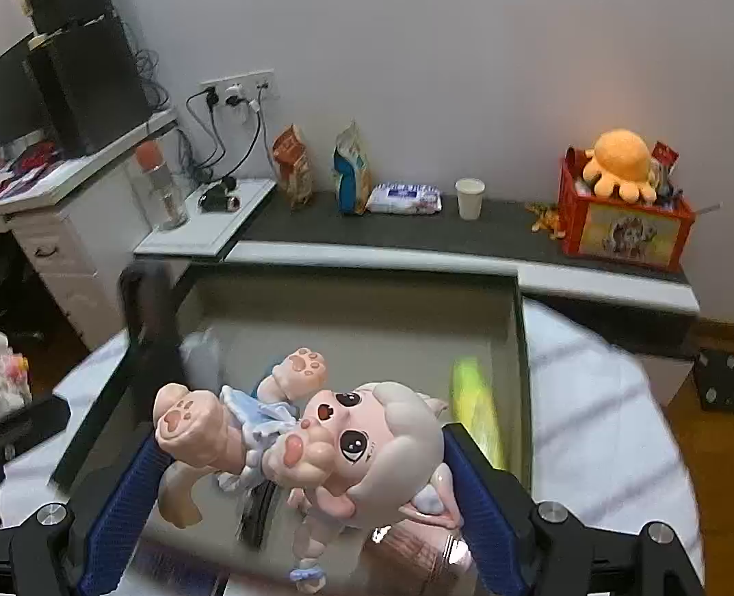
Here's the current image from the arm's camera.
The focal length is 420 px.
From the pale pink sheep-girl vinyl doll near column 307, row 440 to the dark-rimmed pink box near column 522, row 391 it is 18.5 centimeters.
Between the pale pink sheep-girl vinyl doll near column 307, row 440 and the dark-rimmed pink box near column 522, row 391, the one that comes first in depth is the pale pink sheep-girl vinyl doll.
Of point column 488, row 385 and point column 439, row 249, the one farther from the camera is point column 439, row 249.
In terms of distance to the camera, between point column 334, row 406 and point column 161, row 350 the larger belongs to point column 161, row 350.
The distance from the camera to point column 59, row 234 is 85.3 centimeters.
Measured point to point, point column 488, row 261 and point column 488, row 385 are 66.8 centimeters apart.
